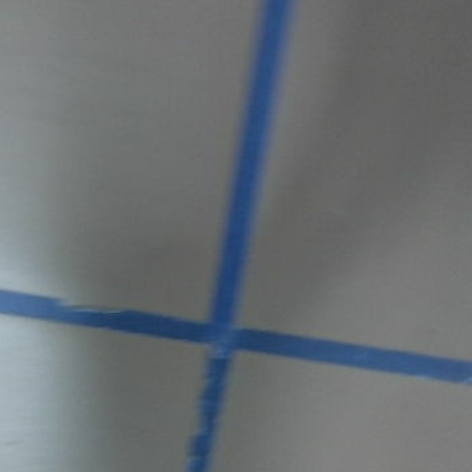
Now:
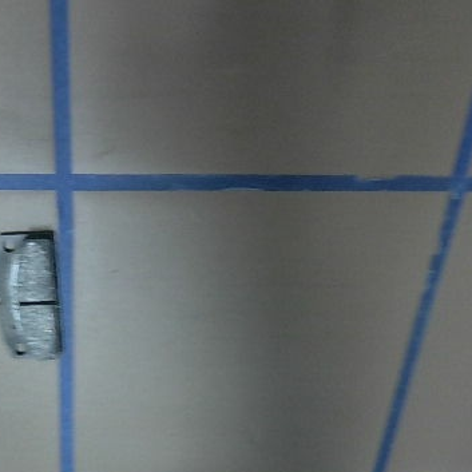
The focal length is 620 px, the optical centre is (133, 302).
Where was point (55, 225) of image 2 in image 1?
out of view
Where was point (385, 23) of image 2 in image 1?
[94, 73]
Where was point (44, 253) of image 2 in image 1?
out of view
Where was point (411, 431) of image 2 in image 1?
out of view
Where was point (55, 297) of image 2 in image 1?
out of view
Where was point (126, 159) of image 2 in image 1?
out of view
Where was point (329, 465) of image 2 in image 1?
out of view
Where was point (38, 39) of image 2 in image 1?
out of view
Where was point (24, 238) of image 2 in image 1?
out of view
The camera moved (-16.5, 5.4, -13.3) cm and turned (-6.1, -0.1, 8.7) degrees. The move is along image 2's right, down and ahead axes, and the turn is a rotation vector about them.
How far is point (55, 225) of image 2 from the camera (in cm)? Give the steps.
In image 1: out of view, so can't triangulate
Estimated depth ≈ 38.4 cm
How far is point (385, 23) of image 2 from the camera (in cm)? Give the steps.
In image 1: (94, 73)
Lens distortion: small
Without the rotation = (94, 73) rotated by (6.1, 0.1, -8.7) degrees = (52, 4)
Parallax in x = 52 - 385 = -333 px
Pixels from centre = 52 - 133 = -81 px
Depth = (focal length · move right - pixels from centre · move ahead) / parallax = (620 · (-16.5) - (-81) · (-13.3)) / (-333) = (-10230 - 1077.3) / (-333) = -11307.3 / (-333) = 34.0 cm
